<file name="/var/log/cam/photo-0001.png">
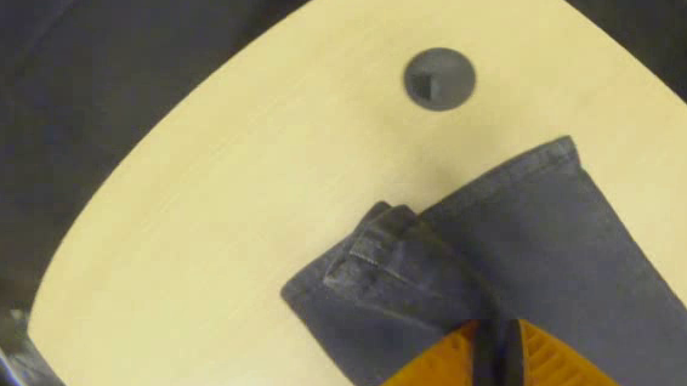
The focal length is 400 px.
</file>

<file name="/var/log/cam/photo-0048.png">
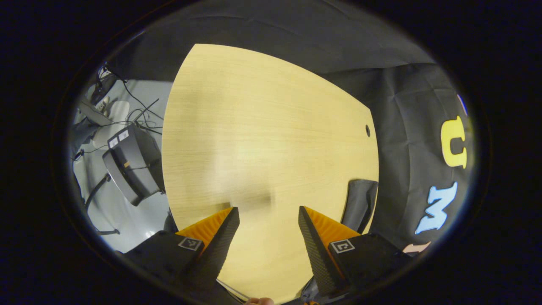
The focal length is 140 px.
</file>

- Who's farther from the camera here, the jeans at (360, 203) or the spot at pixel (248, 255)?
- The jeans at (360, 203).
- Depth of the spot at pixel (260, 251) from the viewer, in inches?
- 7.1 inches.
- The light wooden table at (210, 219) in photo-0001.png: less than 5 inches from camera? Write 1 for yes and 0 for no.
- 0
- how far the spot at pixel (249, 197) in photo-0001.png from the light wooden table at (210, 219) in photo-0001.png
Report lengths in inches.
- 1.4 inches.
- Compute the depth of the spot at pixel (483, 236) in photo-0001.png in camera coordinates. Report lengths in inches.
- 7.8 inches.
